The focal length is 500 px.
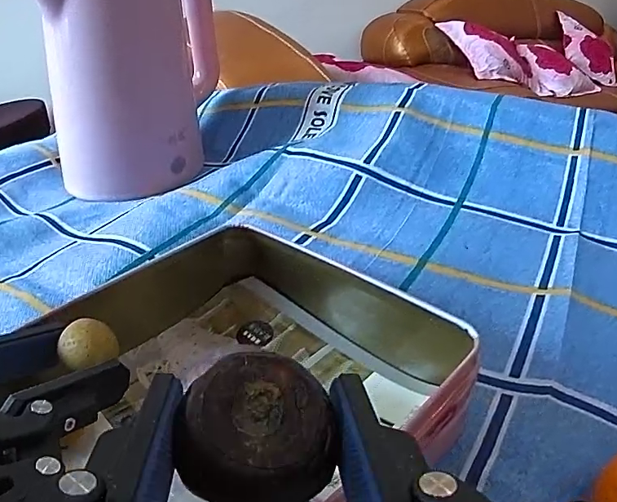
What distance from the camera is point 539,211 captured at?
13.37 inches

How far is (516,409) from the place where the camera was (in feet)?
0.66

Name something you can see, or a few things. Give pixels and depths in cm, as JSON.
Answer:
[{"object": "pink metal tin", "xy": [442, 400], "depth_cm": 16.0}, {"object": "pink kettle", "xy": [125, 68], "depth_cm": 36.6}, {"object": "small yellow-green fruit", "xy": [85, 343], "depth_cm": 17.6}, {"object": "dark brown round fruit", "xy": [257, 443], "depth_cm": 9.9}]

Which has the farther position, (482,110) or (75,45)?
(482,110)

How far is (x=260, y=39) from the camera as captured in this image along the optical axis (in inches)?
47.10

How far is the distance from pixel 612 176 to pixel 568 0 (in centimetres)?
319.9

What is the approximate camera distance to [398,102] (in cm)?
42.4

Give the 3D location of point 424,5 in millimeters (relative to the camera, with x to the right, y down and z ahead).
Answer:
(635, -1280, 2363)

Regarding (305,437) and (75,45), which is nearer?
(305,437)

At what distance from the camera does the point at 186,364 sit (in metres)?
0.24

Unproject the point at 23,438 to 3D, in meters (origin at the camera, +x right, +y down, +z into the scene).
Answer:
(-0.079, 0.053, 0.117)

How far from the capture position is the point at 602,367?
21.4 cm

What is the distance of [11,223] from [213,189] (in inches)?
6.78

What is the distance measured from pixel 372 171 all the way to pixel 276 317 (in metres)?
0.17

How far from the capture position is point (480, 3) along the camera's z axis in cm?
239.3

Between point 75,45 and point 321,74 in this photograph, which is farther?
point 321,74

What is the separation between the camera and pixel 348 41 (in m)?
2.46

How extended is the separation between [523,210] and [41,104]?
178.2cm
